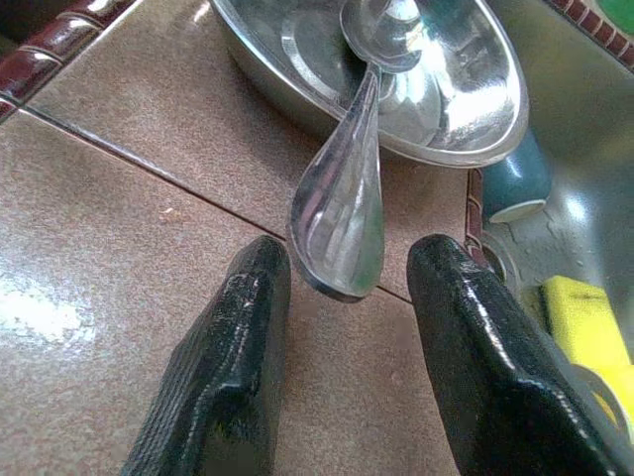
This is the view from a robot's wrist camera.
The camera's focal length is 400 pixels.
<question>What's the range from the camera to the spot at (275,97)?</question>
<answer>about 12.0 cm</answer>
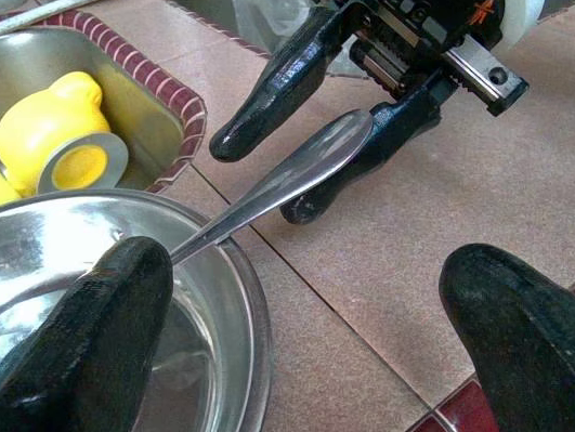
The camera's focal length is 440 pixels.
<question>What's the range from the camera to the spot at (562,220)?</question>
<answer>about 18.9 cm</answer>
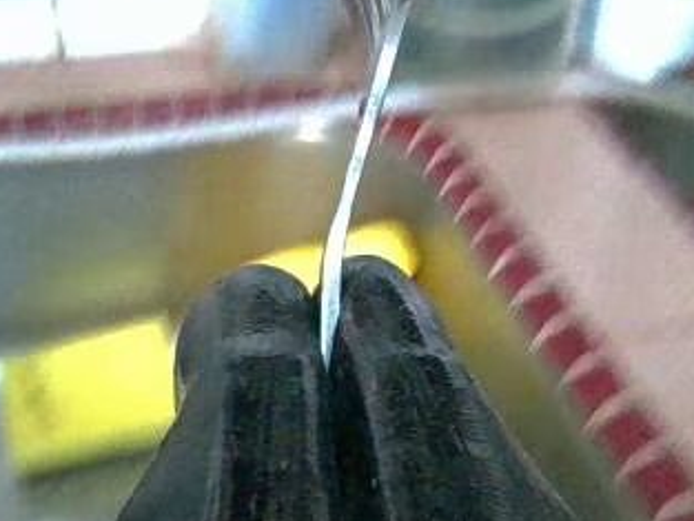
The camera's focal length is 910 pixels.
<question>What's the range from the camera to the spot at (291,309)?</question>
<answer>about 8.9 cm</answer>
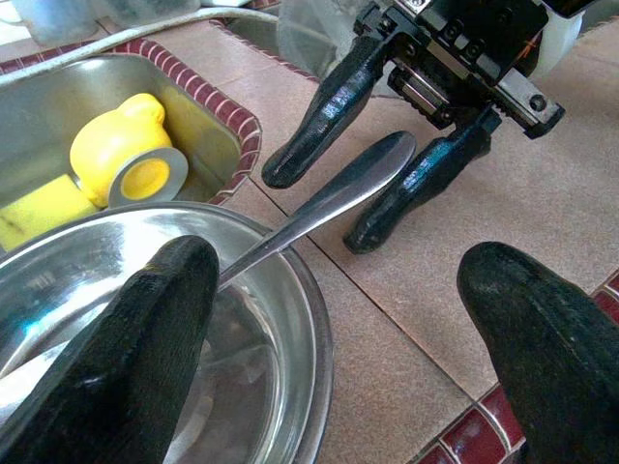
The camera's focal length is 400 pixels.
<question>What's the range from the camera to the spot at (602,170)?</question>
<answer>about 21.3 cm</answer>
